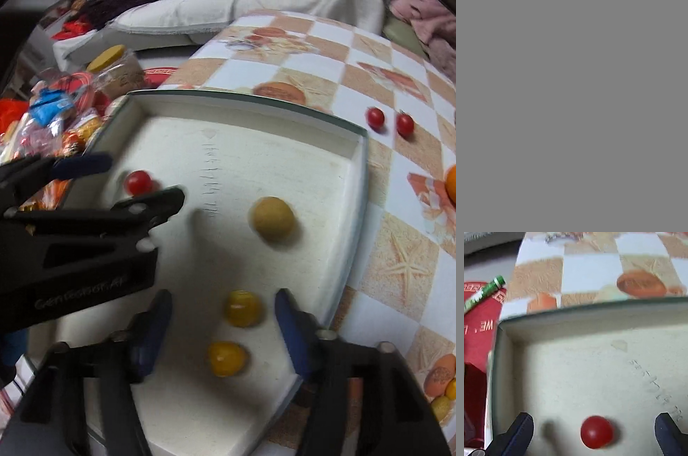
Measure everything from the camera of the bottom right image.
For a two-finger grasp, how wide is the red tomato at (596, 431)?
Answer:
Looks like 2.2 cm.
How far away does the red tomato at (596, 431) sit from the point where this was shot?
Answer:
The red tomato at (596, 431) sits about 11.2 cm away.
